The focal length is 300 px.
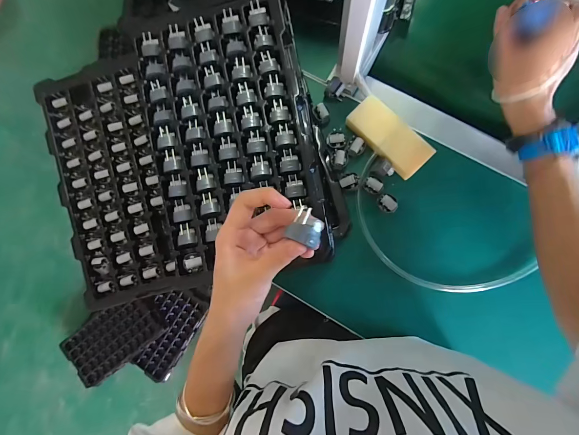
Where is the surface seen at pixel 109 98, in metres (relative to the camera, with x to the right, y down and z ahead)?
(-0.276, -0.182, 0.455)

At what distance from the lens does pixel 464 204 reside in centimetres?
39.9

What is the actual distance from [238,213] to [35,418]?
5.481 feet

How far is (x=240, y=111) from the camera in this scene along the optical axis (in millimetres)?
372

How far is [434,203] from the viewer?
411 mm

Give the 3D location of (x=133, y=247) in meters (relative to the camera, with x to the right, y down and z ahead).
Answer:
(-0.228, 0.043, 0.431)

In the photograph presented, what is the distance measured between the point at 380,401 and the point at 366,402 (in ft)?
0.037

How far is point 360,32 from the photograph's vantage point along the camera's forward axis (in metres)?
0.329

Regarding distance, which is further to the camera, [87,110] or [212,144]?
[87,110]

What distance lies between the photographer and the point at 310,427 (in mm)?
226

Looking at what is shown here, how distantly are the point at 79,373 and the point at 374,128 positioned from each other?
4.653 feet

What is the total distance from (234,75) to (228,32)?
0.188 feet

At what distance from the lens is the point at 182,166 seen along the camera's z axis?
1.239 feet

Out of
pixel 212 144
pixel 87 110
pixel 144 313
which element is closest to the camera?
pixel 212 144

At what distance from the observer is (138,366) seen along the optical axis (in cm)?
118.3

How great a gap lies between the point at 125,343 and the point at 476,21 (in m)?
1.425

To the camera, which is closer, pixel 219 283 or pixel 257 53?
pixel 219 283

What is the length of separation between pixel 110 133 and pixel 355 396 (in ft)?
1.561

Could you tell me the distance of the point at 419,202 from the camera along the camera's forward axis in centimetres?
41.6

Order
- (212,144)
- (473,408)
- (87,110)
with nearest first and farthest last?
(473,408), (212,144), (87,110)

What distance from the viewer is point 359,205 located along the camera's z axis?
42.3cm

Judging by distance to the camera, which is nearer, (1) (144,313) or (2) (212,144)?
(2) (212,144)

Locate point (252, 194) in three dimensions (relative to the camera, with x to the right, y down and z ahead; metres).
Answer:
(-0.030, -0.019, 0.237)
